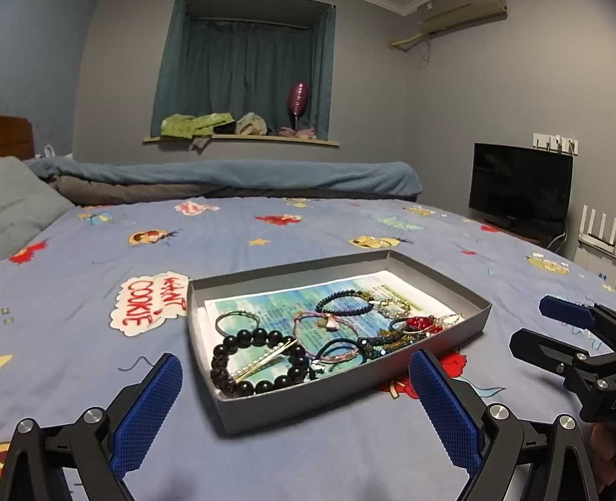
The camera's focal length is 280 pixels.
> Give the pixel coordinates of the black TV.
(x=521, y=186)
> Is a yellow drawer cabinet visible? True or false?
false
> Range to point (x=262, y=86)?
2.54 meters
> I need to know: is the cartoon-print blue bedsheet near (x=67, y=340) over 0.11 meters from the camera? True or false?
true
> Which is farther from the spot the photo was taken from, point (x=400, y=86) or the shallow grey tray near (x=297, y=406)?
point (x=400, y=86)
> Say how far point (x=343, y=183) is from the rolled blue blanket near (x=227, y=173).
0.49 meters
